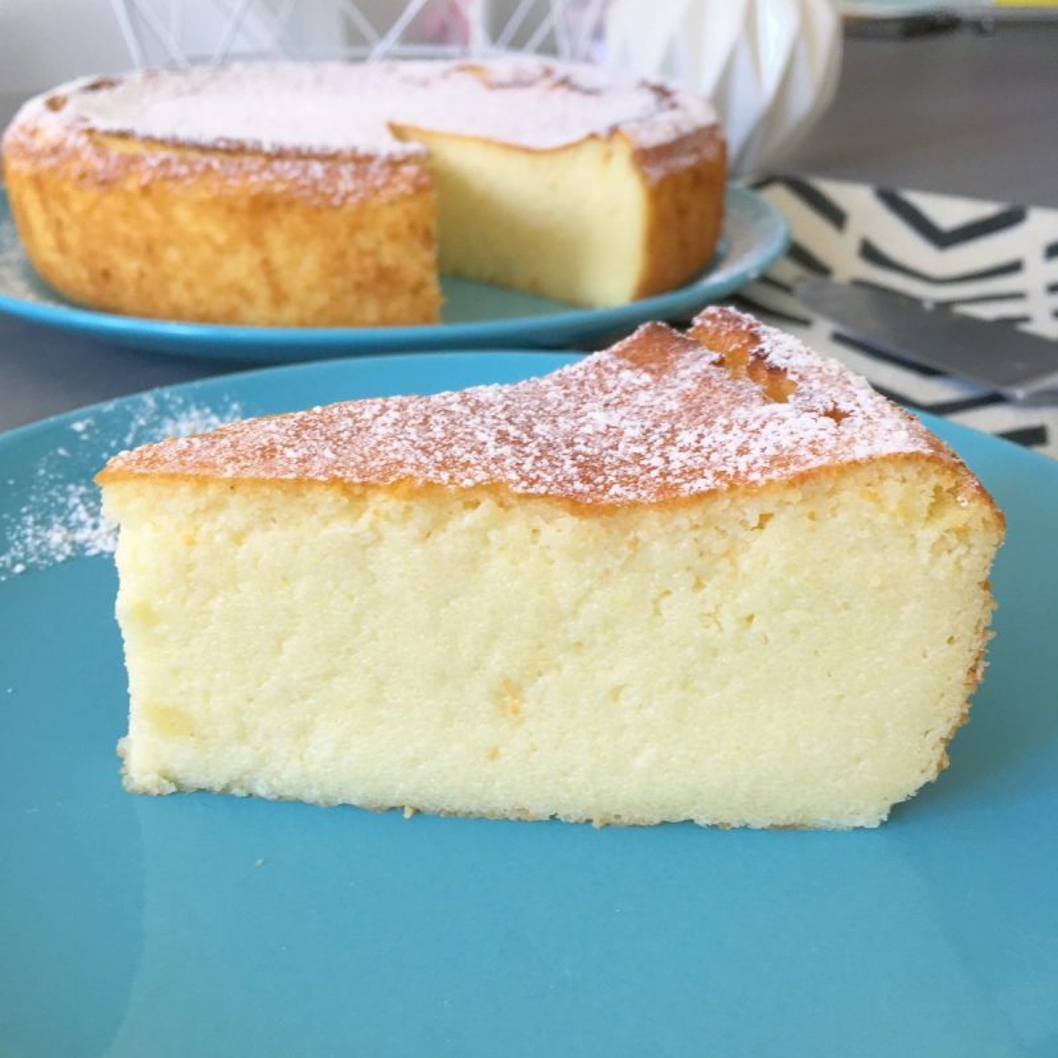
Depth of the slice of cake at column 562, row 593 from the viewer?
8.7 inches.

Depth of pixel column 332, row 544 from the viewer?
8.7 inches.

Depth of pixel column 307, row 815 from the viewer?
9.0 inches.

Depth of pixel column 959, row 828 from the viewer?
8.7 inches.

